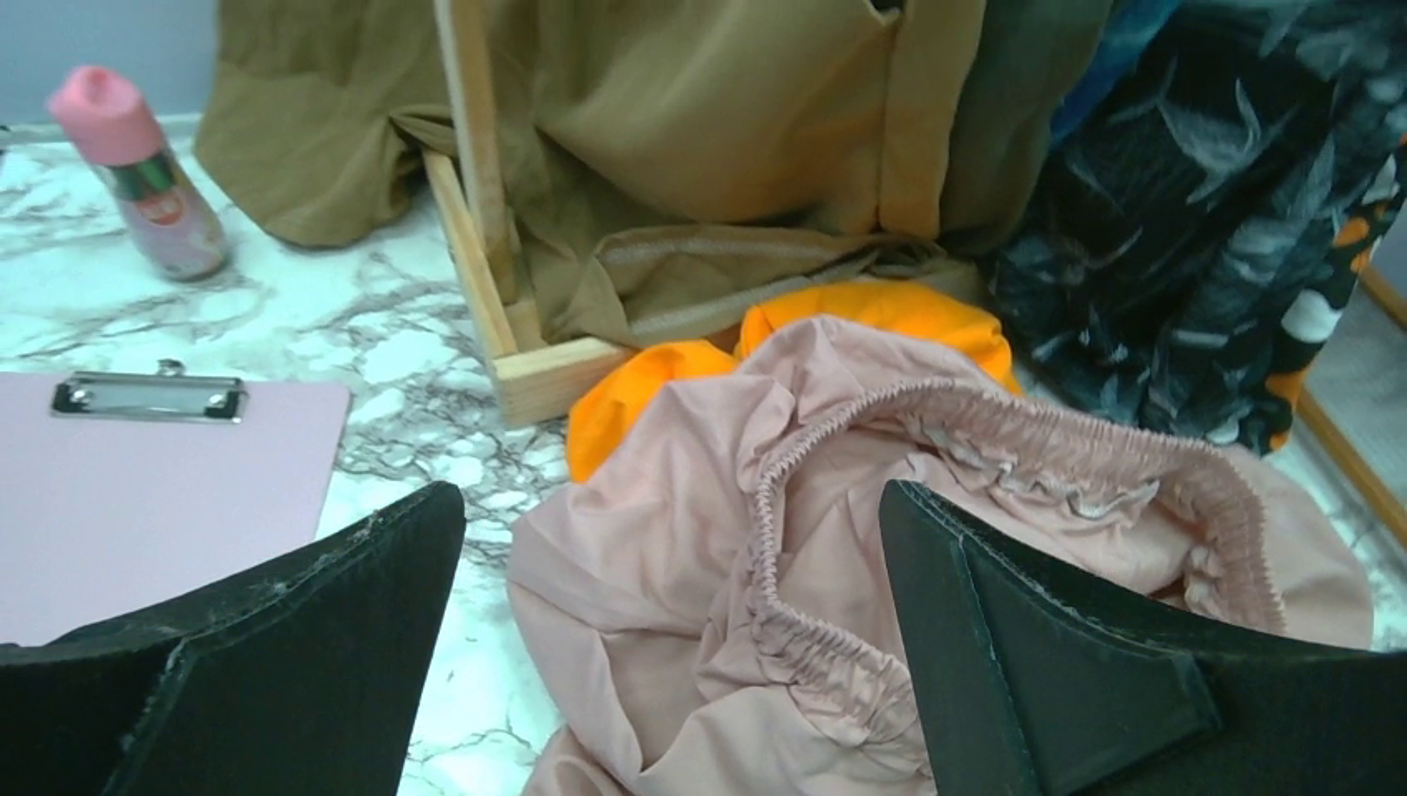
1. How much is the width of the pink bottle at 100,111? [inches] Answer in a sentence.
A gripper closing on the pink bottle at 100,111 needs an opening of about 1.5 inches.
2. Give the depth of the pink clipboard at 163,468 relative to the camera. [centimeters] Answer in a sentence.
The pink clipboard at 163,468 lies at roughly 39.6 centimeters from the camera.
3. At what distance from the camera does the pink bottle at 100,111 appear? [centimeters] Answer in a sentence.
In camera coordinates, the pink bottle at 100,111 has a depth of 38.1 centimeters.
